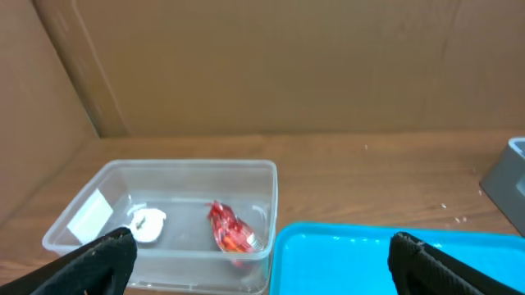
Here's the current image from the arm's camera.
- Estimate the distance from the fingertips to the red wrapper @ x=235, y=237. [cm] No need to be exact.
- Around 36 cm to the red wrapper @ x=235, y=237.
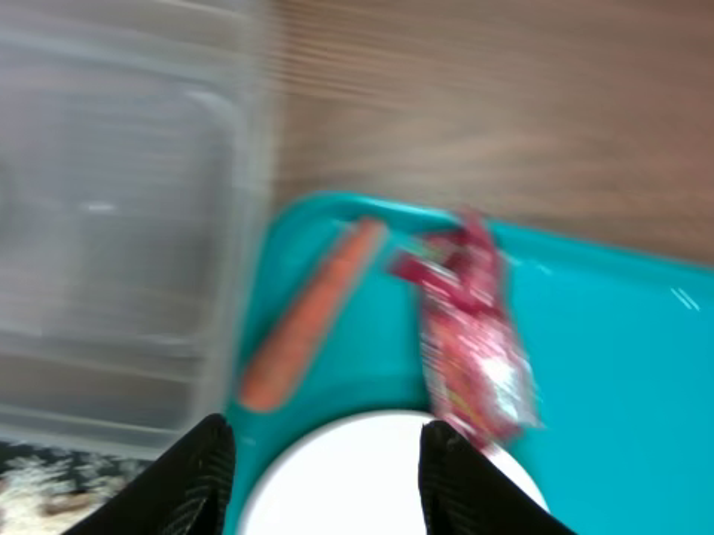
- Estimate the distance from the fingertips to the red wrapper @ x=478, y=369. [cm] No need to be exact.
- Around 20 cm to the red wrapper @ x=478, y=369.
